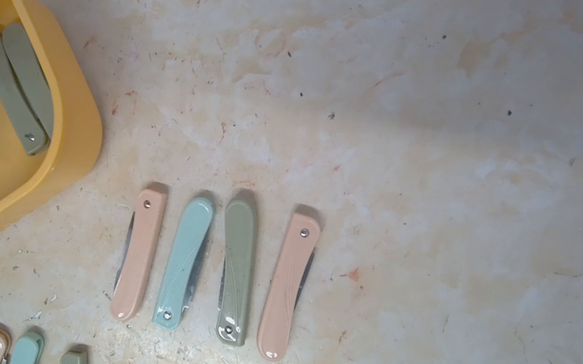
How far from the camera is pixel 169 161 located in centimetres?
24.6

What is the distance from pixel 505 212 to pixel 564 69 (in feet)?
0.283

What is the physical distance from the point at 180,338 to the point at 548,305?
0.246m

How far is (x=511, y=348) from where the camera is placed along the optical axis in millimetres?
241

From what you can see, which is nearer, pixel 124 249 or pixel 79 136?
pixel 79 136

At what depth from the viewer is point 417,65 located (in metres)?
0.243

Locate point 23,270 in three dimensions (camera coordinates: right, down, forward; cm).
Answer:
(-22.6, 7.0, 24.7)

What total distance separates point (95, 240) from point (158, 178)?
0.072 metres

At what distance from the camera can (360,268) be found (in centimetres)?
24.3

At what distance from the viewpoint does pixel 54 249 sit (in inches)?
9.71

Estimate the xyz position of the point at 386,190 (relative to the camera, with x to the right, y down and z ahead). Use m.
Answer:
(0.061, 0.006, 0.243)

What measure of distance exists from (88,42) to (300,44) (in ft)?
0.537

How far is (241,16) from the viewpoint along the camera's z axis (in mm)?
245

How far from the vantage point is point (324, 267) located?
9.61 inches

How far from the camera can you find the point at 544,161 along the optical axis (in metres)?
0.241

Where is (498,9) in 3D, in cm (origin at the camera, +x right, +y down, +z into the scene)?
(12.3, -9.8, 24.2)

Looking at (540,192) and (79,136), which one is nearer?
(79,136)

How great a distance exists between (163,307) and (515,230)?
0.241 metres

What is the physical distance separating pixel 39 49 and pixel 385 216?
0.238 meters

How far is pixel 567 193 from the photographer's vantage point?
9.48 inches
